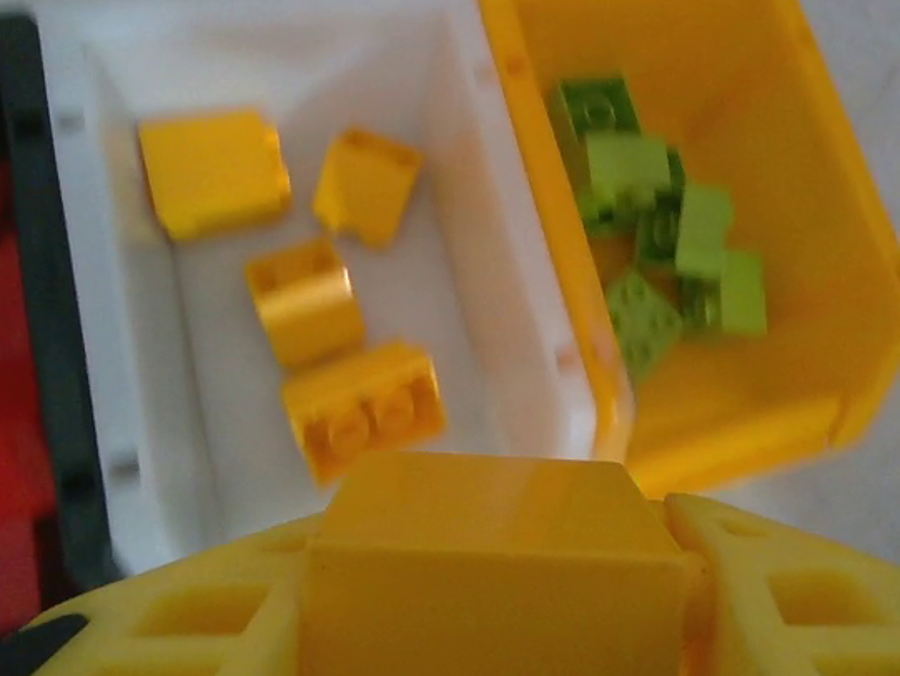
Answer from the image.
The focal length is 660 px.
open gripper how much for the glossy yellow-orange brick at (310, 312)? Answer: 31 mm
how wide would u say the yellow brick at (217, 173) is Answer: 42 mm
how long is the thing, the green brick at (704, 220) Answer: 34 mm
